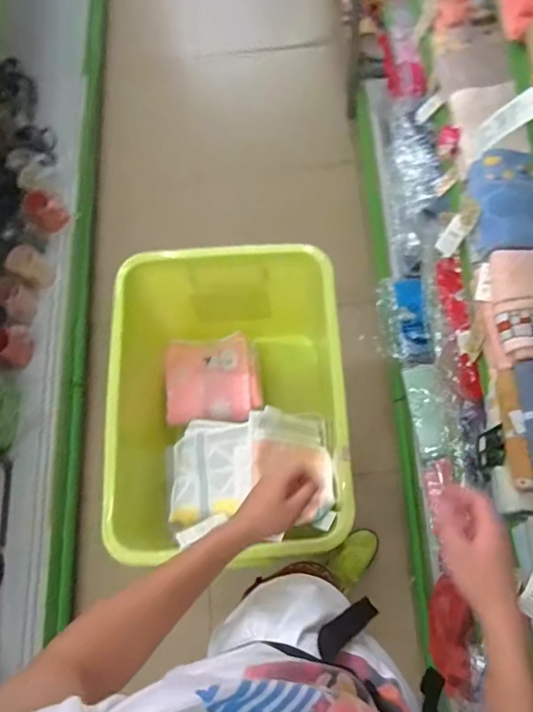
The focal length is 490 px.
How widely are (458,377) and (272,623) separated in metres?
0.74

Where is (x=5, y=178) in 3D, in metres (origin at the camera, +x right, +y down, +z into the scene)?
(-0.987, -0.651, 2.110)

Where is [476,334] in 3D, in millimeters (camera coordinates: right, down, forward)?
(378, -33, 846)

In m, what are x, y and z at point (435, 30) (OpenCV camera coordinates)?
(0.403, -0.740, 1.216)

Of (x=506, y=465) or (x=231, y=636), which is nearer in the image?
(x=231, y=636)

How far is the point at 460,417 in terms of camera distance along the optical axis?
1073mm

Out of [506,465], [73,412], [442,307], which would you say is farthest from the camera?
[73,412]

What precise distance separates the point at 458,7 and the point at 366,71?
44.69 inches

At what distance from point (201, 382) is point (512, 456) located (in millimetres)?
658

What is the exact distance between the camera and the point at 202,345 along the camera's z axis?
116.8cm

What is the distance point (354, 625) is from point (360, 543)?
0.90 m

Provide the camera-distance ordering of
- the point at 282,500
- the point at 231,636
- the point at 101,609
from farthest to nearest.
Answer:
the point at 282,500 → the point at 231,636 → the point at 101,609

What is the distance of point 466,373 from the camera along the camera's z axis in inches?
41.04

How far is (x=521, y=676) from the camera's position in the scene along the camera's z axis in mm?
380

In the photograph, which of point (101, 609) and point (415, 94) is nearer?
point (101, 609)

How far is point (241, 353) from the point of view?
1131 mm

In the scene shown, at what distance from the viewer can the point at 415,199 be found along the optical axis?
4.617 ft

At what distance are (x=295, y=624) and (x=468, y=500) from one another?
0.798 feet

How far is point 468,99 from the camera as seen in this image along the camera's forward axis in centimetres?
100.7

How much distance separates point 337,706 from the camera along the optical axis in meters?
0.30

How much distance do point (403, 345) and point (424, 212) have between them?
38.8cm

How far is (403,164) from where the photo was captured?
1.48 meters

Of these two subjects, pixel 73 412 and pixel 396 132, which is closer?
pixel 396 132
